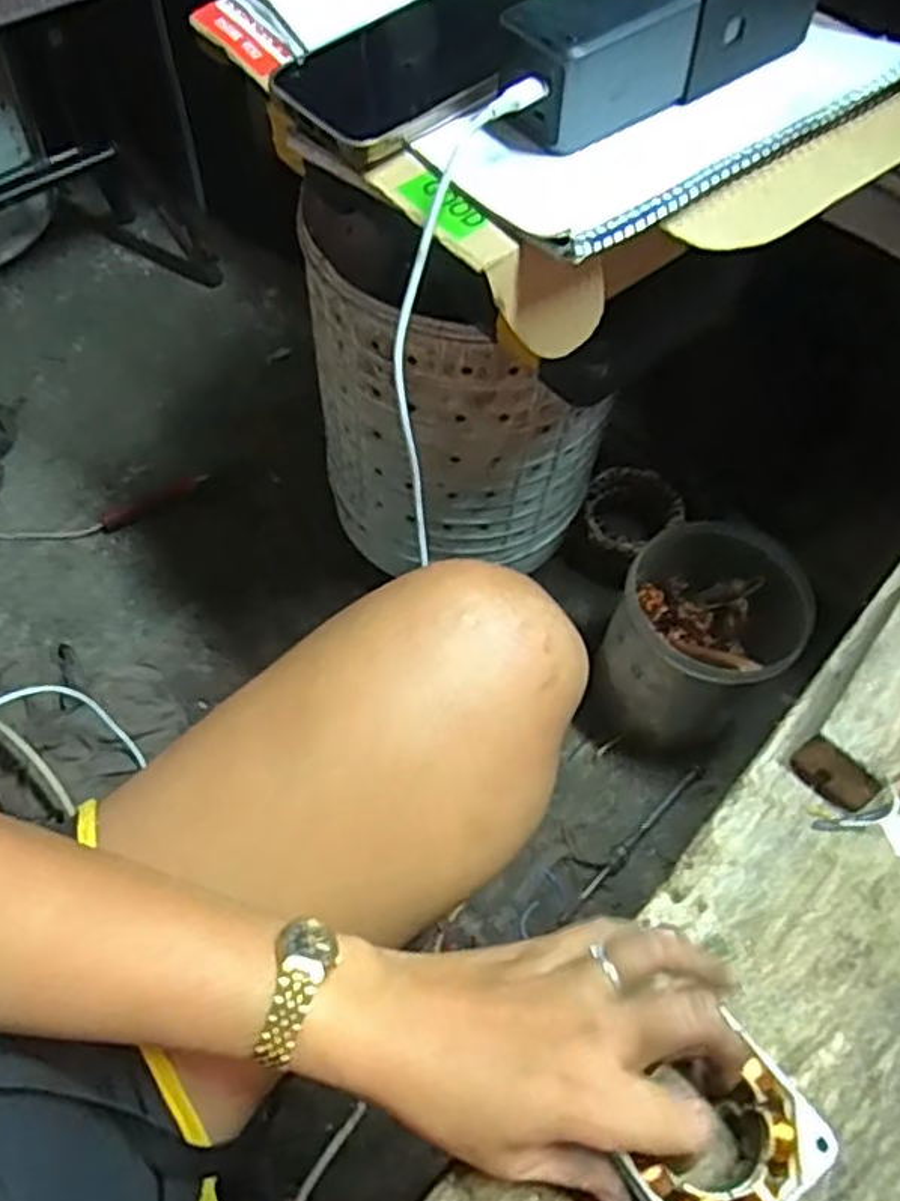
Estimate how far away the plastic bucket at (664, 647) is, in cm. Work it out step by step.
Opposite edges: (691, 521), (691, 750)
Real span ~ 19.8 cm
Apparent span = 750 - 521 = 229 px
Focal length ~ 880 px
Depth = focal length * real span / apparent span = 880 * 19.8 / 229 = 76.1 cm
